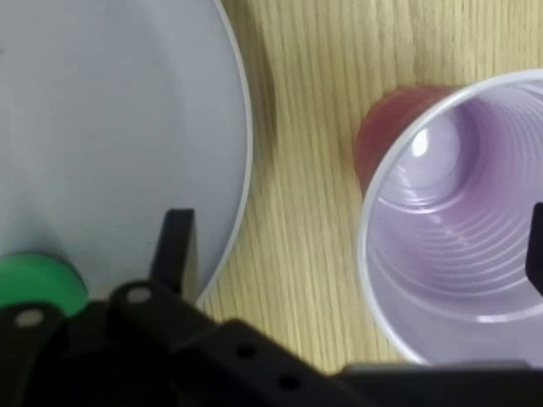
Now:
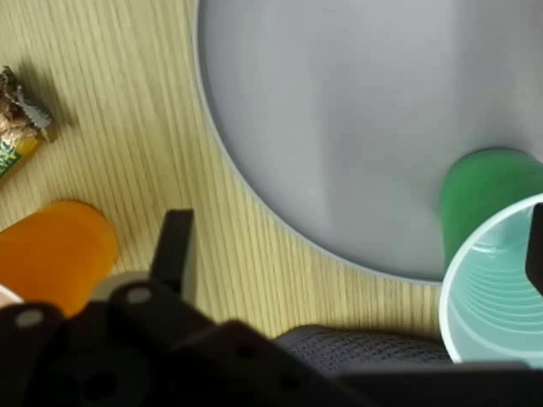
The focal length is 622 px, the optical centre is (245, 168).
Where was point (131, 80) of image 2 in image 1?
out of view
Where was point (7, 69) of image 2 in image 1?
out of view
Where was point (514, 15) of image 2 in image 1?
[2, 65]
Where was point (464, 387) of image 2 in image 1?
on the gripper
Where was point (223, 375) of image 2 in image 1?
on the gripper
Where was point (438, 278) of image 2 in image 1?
out of view
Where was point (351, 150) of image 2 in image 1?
out of view
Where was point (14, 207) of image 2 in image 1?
out of view
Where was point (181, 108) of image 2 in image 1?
out of view
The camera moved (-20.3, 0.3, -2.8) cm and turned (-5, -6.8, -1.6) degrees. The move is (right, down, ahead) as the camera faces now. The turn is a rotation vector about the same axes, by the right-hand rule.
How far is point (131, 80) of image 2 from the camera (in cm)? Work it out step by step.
In image 1: out of view, so can't triangulate
Depth ≈ 34.6 cm
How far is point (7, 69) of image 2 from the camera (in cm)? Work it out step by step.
In image 1: out of view, so can't triangulate
Depth ≈ 34.8 cm
